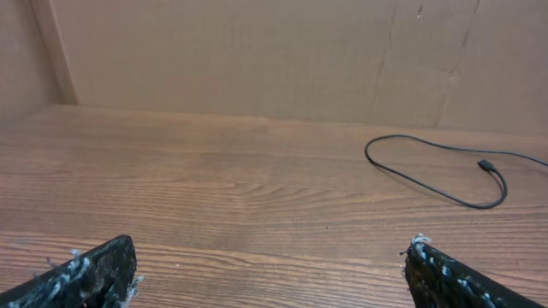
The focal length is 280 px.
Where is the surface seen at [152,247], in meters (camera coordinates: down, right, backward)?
(0.102, -0.133, -0.302)

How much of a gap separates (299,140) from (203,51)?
270 millimetres

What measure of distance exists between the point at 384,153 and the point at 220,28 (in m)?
0.393

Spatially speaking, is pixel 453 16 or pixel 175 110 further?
pixel 175 110

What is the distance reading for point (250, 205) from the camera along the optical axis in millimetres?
367

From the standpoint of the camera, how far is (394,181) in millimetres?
426

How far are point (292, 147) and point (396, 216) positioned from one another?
0.215 metres

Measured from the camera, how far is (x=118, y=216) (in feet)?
1.114

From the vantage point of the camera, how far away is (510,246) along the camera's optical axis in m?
0.321

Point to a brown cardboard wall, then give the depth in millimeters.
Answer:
[256, 51], 562 millimeters

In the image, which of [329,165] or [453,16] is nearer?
[329,165]

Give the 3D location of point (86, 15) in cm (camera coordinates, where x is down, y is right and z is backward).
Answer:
(-27.7, -37.7, -55.0)

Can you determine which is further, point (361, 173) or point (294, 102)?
point (294, 102)

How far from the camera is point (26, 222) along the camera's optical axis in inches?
12.88

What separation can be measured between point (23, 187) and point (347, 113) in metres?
0.573

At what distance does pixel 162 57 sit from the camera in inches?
22.88

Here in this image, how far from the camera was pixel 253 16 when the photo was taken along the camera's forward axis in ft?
1.745

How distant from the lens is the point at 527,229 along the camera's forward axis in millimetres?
347
